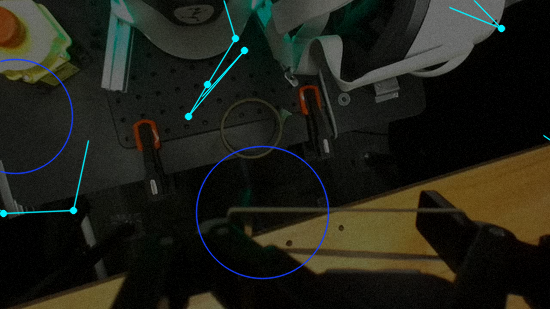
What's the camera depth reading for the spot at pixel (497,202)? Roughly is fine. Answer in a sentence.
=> It's roughly 0.50 m from the lens.
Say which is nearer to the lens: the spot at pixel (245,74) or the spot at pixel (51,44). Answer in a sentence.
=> The spot at pixel (51,44) sits closer.
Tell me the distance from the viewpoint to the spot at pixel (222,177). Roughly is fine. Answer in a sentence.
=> I'd estimate 1.26 m.
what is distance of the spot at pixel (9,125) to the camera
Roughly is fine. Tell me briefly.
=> Maybe 0.40 m.
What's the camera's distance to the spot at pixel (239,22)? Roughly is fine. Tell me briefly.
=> Close to 0.41 m.
